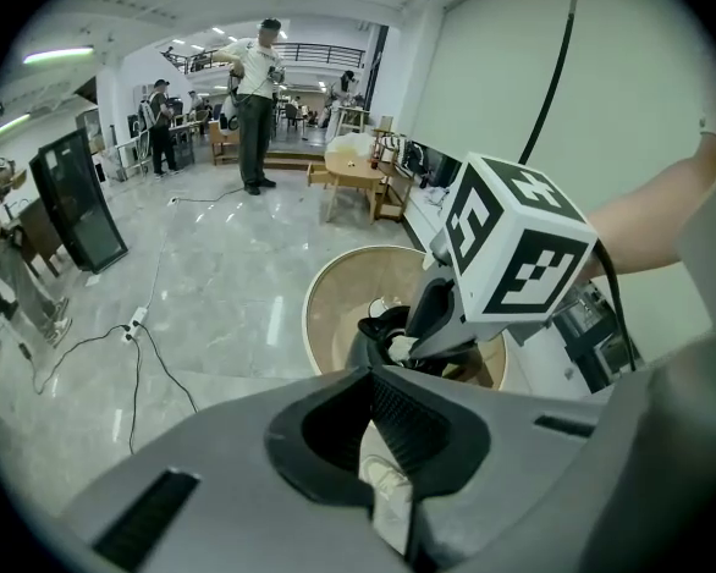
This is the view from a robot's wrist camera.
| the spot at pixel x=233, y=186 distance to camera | 1.91 metres. |
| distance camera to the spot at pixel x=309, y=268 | 1.20 metres. |
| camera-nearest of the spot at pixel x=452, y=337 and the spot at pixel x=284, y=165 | The spot at pixel x=452, y=337. |
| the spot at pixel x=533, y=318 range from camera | 0.09 metres. |
